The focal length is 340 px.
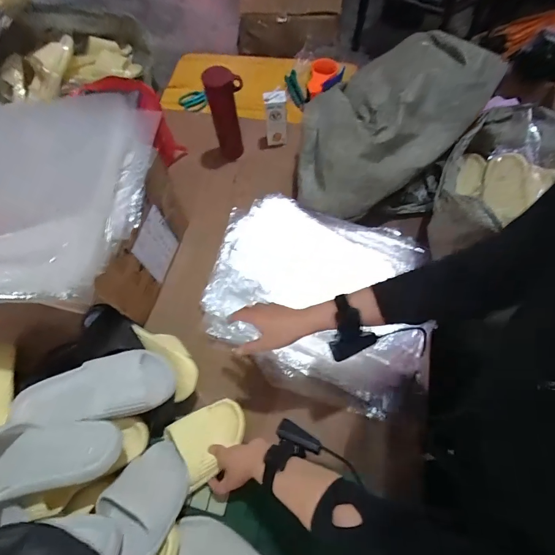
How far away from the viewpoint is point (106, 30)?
991 mm

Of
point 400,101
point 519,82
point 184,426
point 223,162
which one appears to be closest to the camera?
point 184,426

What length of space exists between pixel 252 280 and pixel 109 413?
0.336 meters

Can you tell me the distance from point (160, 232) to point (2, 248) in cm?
26.6

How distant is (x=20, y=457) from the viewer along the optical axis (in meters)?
0.463

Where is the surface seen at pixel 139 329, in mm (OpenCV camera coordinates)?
(-269, 102, 661)

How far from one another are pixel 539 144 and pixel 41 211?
0.956 meters

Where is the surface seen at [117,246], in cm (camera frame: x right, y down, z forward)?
(-24.7, -4.8, 52.5)

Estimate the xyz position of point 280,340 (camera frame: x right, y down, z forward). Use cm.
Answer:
(0.5, 9.2, 49.2)

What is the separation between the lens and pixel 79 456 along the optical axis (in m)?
0.466

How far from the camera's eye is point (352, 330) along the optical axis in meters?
0.502

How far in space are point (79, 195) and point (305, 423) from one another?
57.2cm

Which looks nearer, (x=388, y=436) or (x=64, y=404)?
(x=64, y=404)

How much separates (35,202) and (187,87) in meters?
0.622

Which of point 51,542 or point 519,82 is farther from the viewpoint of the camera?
point 519,82

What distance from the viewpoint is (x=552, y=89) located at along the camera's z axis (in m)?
1.432

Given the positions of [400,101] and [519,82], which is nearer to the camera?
[400,101]

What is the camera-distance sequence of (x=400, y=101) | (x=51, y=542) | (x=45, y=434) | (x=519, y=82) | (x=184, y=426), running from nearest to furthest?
(x=51, y=542)
(x=45, y=434)
(x=184, y=426)
(x=400, y=101)
(x=519, y=82)

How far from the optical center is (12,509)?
46.4cm

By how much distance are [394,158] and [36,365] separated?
32.63 inches

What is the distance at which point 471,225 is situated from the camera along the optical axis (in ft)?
1.838

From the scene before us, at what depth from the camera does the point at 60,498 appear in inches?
19.69

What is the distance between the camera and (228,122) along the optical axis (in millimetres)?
799
